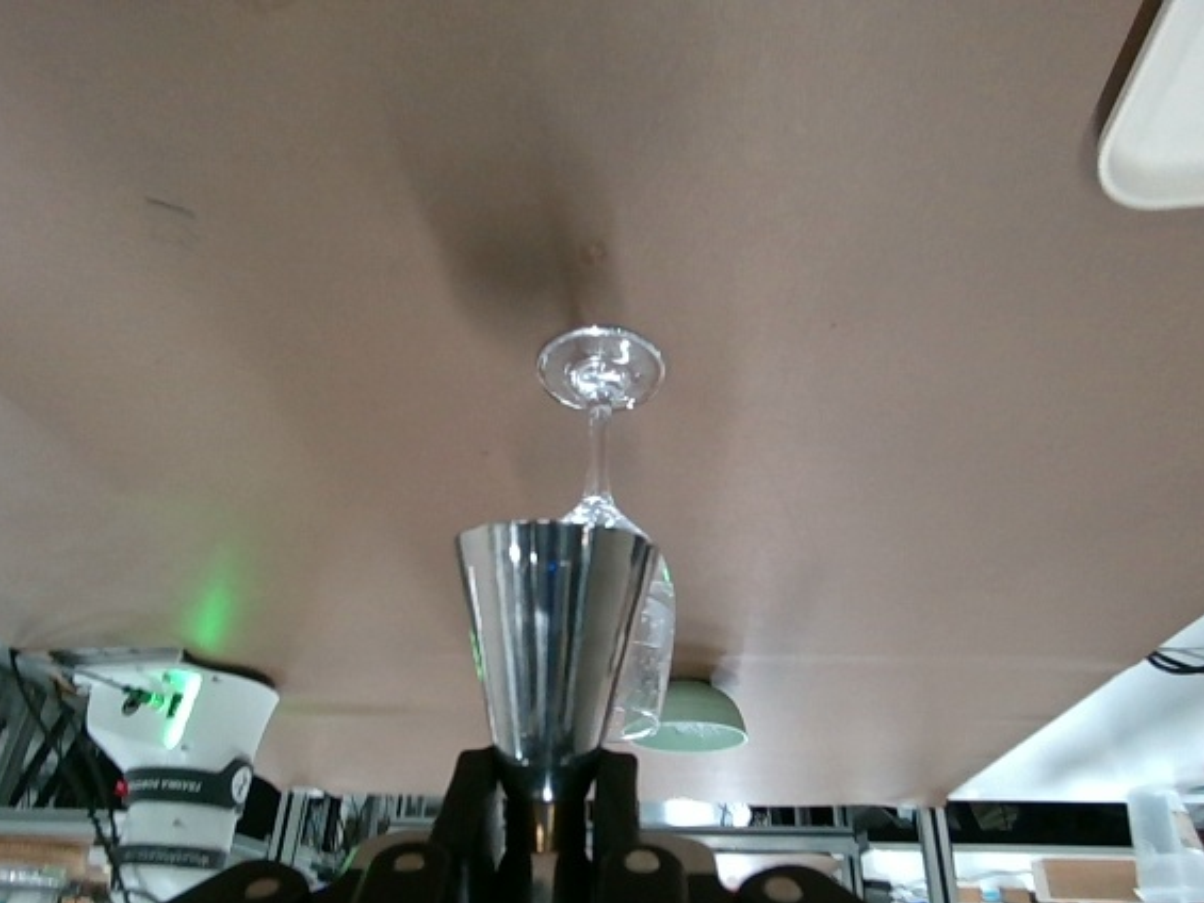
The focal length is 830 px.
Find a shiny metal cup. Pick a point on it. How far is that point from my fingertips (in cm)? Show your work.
Where the fingertips would meet: pixel (545, 832), depth ≈ 16.4 cm
Shiny metal cup: pixel (555, 586), depth ≈ 15.9 cm
Ahead = object depth - fingertip depth = 15.9 - 16.4 = -0.5 cm
Right of the fingertips ≈ 0.2 cm
Down from the fingertips ≈ -4.9 cm
Straight-line distance = √(ahead² + right² + down²) = √((-0.5)² + 0.2² + (-4.9)²) = 4.9 cm
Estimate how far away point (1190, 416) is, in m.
0.472
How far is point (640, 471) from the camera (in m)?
0.544
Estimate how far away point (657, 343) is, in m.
0.433
